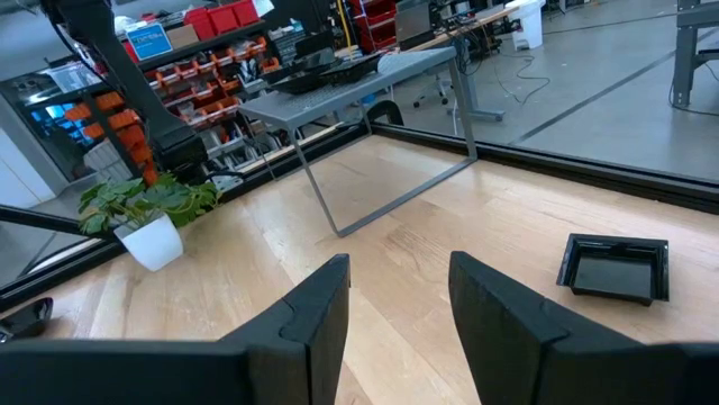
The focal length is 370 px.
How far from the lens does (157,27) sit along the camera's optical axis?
5.893 feet

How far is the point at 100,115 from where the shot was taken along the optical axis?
7.020 feet

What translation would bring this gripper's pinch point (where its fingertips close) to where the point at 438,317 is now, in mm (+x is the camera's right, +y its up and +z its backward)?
(51, -71, -177)

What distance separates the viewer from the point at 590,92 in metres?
2.600

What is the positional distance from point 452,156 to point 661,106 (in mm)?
2331

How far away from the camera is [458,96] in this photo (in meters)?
0.480

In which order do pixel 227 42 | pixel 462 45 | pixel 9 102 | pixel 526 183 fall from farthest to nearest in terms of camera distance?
1. pixel 9 102
2. pixel 462 45
3. pixel 227 42
4. pixel 526 183

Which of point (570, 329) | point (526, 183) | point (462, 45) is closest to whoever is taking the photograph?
point (570, 329)

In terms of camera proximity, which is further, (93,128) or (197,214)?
(93,128)

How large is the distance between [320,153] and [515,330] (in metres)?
0.691

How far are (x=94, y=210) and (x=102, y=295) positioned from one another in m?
0.127

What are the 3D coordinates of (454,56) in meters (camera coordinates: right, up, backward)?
(0.115, 0.182, -0.447)

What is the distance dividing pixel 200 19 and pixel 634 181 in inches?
82.65

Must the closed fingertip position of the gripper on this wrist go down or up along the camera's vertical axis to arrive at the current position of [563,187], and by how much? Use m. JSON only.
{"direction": "up", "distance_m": 0.037}

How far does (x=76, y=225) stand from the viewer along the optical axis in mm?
584

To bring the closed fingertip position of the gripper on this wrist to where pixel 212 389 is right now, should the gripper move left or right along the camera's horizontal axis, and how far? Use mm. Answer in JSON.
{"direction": "left", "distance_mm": 25}

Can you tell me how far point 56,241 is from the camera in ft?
10.679

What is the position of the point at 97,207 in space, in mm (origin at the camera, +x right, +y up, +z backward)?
(-349, -4, -476)

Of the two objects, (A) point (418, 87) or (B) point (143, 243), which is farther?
(A) point (418, 87)

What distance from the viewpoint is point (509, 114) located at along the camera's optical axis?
2.753 m

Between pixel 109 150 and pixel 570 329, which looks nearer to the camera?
pixel 570 329

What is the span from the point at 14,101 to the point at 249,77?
323.8 cm

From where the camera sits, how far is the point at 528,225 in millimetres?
347

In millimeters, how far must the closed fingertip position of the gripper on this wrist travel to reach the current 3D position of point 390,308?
215

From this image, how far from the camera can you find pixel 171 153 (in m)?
0.608

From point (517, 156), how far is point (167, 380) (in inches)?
18.53

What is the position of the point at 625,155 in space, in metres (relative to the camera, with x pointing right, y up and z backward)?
(1.315, 0.242, -1.792)
